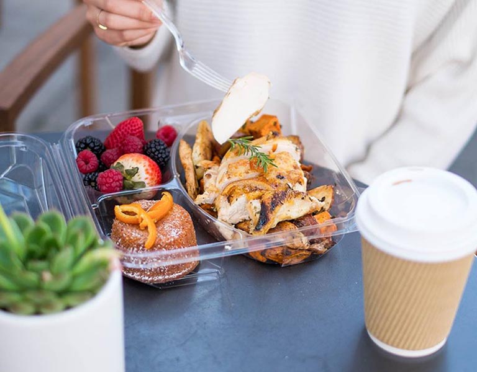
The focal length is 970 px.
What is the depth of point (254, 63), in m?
1.10
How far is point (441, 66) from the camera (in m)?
1.07
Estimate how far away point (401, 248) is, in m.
0.68
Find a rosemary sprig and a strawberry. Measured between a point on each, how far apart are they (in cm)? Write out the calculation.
Rosemary sprig: pixel (252, 152), depth: about 84.2 cm
Strawberry: pixel (138, 171), depth: about 86.8 cm
Gap across the image: about 10.3 cm
Depth gap = 86.8 - 84.2 = 2.6 cm
Straight-line distance = sqrt(gap across the image^2 + depth gap^2) = sqrt(10.3^2 + 2.6^2) = 10.6 cm
